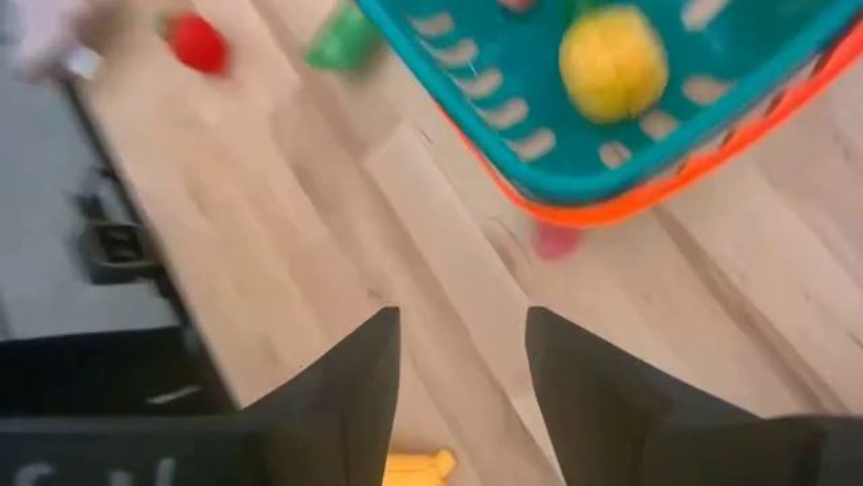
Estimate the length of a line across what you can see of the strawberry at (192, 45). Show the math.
Actual span ≈ 3.7 cm
Opposite edges: (179, 59), (213, 26)
Span in pixels = sqrt((213 - 179)^2 + (59 - 26)^2) = 47 px
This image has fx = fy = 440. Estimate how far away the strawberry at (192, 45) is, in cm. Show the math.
Depth = focal length * actual span / span in pixels = 440 * 3.7 / 47 = 34.6 cm
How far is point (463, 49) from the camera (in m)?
0.28
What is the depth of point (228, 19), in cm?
35.1
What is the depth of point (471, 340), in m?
0.28
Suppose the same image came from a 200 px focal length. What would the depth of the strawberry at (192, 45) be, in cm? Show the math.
Depth = focal length * actual span / span in pixels = 200 * 3.7 / 47 = 15.7 cm
